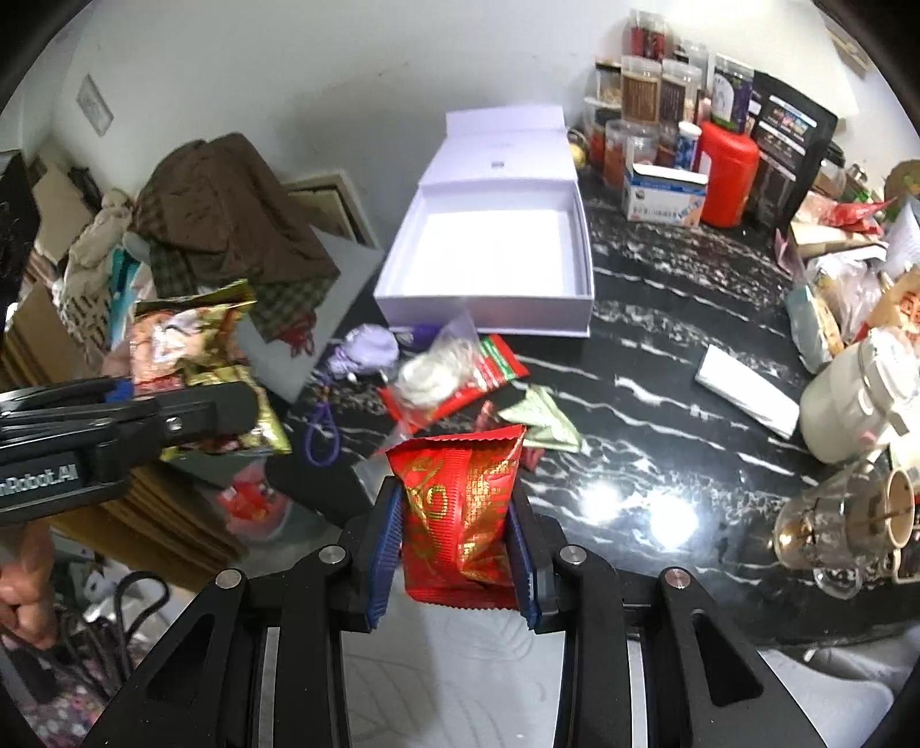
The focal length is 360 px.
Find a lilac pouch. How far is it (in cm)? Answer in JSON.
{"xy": [368, 346], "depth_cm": 35.7}
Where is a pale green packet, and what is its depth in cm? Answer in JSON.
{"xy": [546, 420], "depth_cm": 28.7}
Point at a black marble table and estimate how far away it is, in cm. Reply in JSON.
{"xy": [661, 415], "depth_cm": 29.5}
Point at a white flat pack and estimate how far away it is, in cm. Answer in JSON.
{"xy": [747, 392], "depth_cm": 26.1}
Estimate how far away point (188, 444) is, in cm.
10.0
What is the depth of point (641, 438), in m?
0.289
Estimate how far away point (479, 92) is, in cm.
53.7
